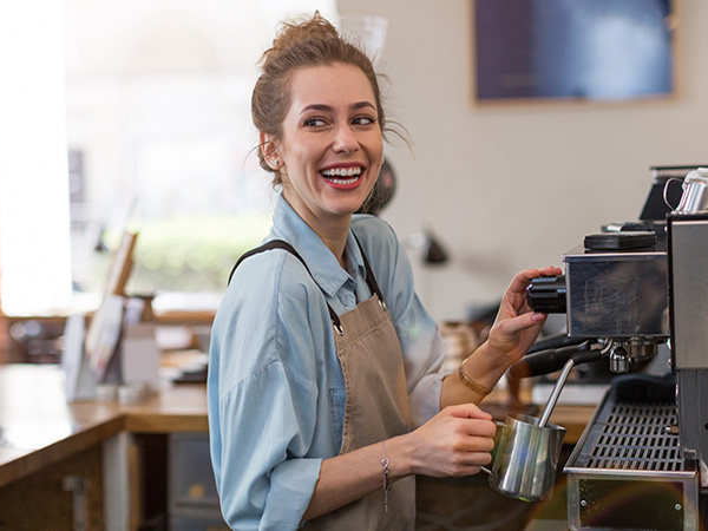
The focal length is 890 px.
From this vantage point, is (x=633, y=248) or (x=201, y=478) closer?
(x=633, y=248)

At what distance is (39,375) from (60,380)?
15cm

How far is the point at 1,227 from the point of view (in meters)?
6.00

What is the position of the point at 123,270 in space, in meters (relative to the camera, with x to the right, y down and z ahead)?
(-0.62, 0.01, 2.38)

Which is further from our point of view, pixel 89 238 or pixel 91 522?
pixel 89 238

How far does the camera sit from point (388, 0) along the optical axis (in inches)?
165

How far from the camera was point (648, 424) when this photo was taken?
138cm

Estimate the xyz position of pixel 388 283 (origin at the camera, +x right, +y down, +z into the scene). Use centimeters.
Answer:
(6, 3, 153)

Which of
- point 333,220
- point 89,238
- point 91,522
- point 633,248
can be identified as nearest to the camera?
point 633,248

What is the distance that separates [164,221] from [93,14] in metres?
1.47

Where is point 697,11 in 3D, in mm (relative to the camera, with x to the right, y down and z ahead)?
(1480, -1094, 3850)

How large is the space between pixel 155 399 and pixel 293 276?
1.25 meters

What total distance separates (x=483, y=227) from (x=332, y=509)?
120 inches

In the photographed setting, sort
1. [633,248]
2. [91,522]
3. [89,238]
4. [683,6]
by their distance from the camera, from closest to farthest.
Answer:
[633,248]
[91,522]
[683,6]
[89,238]

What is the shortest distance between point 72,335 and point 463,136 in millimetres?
2287

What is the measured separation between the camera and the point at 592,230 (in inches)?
155

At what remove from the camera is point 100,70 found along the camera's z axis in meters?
5.95

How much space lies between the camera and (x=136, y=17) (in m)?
5.90

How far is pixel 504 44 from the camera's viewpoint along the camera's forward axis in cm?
408

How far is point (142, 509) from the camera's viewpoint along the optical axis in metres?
2.21

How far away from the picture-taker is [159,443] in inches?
90.0

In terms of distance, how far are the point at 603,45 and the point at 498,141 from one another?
0.61 meters

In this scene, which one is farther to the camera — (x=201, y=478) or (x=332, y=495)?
(x=201, y=478)
